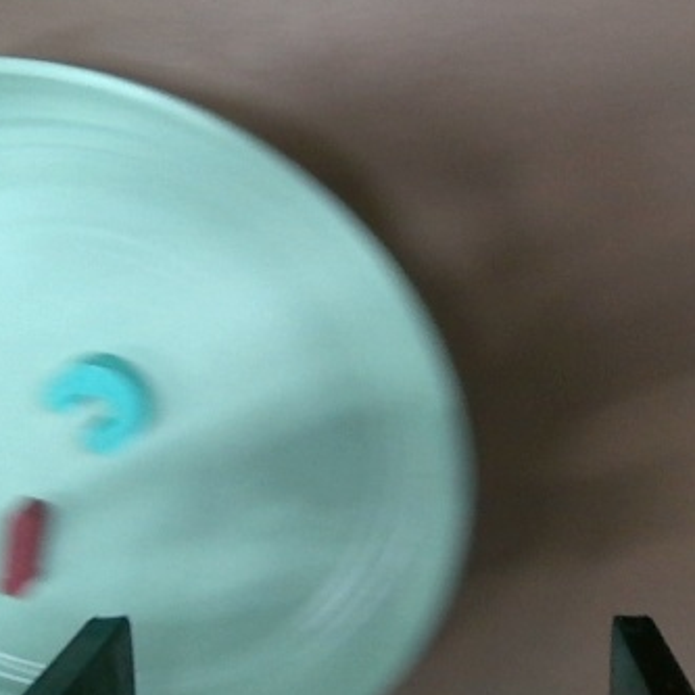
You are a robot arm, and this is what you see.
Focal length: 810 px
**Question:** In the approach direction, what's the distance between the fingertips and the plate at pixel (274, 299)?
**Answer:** 1.5 inches

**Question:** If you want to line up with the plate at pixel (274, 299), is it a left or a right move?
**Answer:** Left

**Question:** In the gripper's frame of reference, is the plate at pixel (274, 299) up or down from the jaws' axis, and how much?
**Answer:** Up: 2.6 inches

